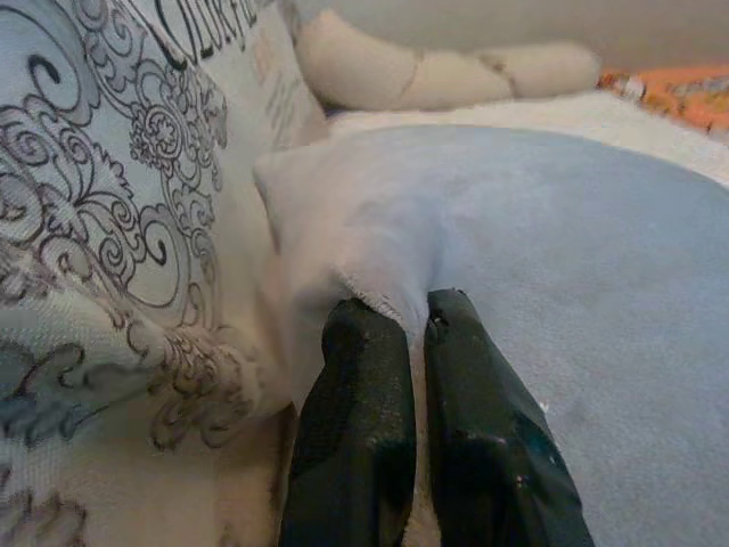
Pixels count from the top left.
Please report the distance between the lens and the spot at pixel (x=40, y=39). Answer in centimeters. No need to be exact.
18 centimeters.
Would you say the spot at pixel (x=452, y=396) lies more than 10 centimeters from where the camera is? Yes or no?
No.
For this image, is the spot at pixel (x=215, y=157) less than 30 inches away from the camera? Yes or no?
Yes.
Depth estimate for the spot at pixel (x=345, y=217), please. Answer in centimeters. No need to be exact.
11 centimeters.
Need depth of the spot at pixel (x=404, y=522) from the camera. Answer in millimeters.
67 millimeters.
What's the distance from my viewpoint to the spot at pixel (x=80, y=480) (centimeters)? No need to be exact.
14 centimeters.
